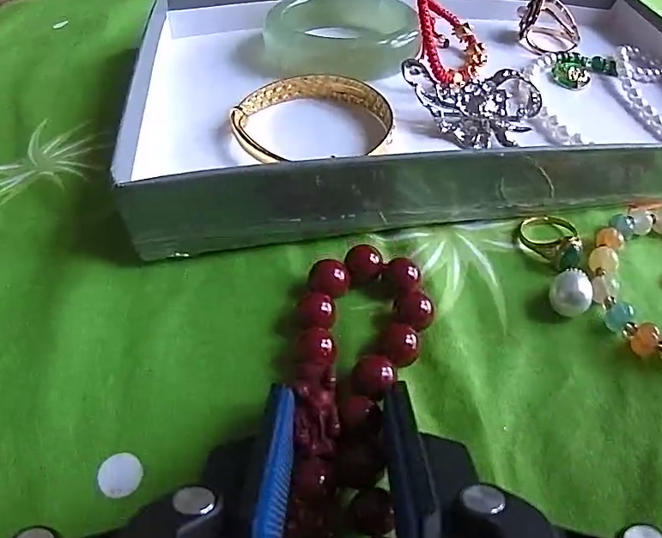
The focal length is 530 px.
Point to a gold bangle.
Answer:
[312, 119]

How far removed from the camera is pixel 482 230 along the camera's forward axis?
0.172 metres

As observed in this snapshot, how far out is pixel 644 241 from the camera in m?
0.171

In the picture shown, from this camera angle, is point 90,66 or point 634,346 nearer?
point 634,346

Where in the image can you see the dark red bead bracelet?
(364, 308)

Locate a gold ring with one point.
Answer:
[549,231]

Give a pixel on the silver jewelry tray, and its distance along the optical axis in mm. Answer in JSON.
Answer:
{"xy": [428, 201], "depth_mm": 159}

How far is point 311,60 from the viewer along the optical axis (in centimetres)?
21.8

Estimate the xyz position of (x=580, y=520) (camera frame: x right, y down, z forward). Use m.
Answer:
(0.062, 0.062, 0.111)

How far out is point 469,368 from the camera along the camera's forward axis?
5.47 inches

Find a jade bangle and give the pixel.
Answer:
(338, 29)

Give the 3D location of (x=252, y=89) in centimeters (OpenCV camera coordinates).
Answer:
(-3.5, -7.8, 22.2)

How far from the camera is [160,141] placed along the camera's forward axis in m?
0.196

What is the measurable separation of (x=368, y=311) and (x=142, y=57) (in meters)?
0.136

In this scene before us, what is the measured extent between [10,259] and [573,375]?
185mm

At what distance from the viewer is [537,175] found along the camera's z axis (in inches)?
6.19

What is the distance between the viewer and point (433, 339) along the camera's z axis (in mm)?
145

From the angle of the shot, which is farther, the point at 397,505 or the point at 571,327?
the point at 571,327

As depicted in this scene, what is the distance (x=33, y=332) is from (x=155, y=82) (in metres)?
0.135

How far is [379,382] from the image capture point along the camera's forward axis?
0.130m

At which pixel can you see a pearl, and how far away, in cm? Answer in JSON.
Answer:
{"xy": [570, 296], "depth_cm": 14.4}

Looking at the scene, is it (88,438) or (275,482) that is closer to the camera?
(275,482)

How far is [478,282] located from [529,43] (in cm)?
17.4
